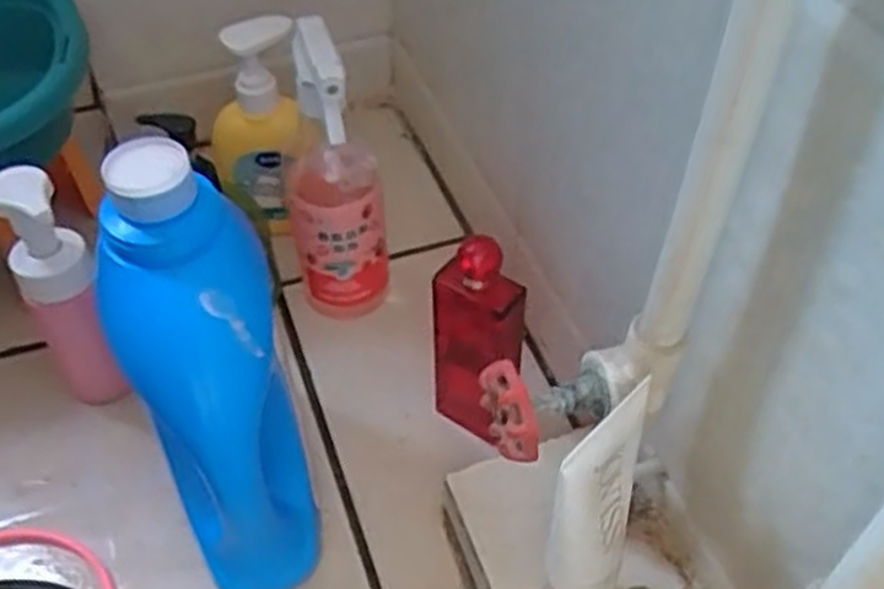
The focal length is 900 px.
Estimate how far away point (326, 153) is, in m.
0.592
